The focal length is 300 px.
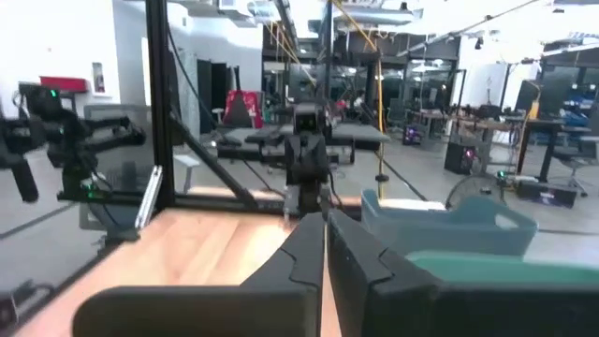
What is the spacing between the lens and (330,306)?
0.45 m

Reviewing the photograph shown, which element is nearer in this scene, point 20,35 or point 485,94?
point 20,35

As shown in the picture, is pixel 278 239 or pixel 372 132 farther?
pixel 372 132

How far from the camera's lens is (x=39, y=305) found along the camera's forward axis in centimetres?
41.4

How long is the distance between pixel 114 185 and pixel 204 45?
5.49 metres

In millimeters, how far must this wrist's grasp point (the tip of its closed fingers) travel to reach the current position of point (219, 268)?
465

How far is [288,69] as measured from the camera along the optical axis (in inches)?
204.14

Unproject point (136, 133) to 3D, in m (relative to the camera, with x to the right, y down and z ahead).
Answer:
(-0.516, -0.118, 0.968)

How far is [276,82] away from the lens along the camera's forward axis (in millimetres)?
5282

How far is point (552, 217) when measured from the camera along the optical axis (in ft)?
10.57

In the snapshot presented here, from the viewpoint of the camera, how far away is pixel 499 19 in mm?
5225

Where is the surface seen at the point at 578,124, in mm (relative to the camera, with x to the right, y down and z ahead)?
(4127, -661, 4385)

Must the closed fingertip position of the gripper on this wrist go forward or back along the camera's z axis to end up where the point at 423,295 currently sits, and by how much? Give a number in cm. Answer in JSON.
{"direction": "back", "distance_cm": 6.8}

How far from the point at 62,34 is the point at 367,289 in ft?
19.16

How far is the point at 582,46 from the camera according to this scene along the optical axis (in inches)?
190.46

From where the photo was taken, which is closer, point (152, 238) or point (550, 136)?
point (152, 238)

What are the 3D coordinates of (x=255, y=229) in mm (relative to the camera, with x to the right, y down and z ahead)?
(-93, 133, 678)

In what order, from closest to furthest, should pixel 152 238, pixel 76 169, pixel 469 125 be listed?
1. pixel 152 238
2. pixel 76 169
3. pixel 469 125

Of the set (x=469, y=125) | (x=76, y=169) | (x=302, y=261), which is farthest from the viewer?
(x=469, y=125)

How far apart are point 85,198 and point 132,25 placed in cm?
548.5

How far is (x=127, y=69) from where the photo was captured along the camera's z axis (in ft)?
16.87

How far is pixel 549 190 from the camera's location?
3.66 m

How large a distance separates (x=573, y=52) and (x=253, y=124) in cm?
534.2

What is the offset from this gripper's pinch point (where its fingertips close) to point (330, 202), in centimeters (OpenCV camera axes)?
(7.6, 6.4, 66.6)

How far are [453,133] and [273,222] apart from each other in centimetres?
537.0

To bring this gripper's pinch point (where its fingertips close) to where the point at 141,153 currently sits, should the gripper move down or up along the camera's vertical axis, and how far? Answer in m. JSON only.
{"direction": "up", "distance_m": 0.076}

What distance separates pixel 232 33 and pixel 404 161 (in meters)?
3.89
